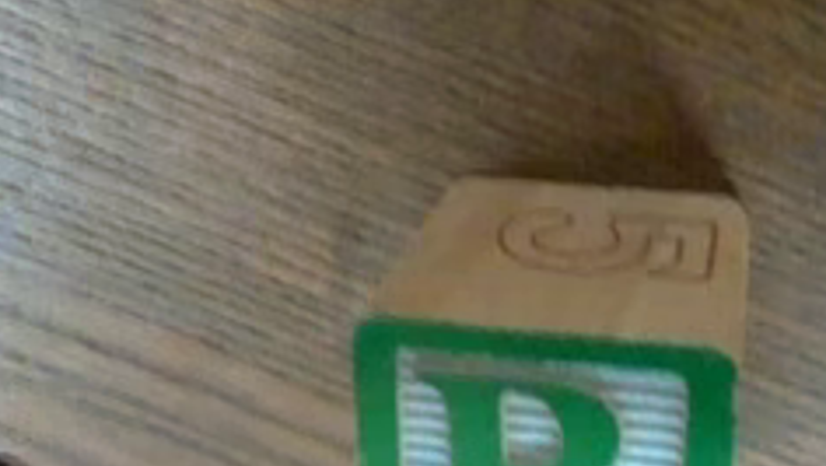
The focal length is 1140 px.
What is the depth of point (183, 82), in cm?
11.8
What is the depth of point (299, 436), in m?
0.130
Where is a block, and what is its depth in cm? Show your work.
Position in the image: (547, 345)
Endpoints: (357, 399), (734, 430)
Span in the image = √((734 - 357)² + (430 - 399)²) = 378 px
True span ≈ 2.9 cm
Depth = focal length × true span / span in the image = 1140 × 2.9 / 378 = 8.7 cm
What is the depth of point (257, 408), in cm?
12.9
